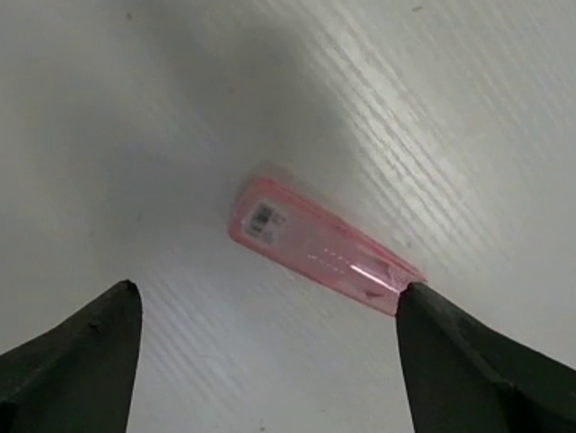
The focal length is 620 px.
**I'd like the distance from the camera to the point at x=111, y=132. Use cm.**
23.4

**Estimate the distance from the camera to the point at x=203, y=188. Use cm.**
24.1

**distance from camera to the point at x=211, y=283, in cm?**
25.1

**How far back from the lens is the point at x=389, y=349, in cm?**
26.0

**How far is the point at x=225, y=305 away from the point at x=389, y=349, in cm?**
7.2

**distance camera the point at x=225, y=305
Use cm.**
25.3

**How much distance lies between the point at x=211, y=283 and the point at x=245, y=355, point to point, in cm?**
3.5

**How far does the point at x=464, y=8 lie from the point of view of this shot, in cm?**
22.6

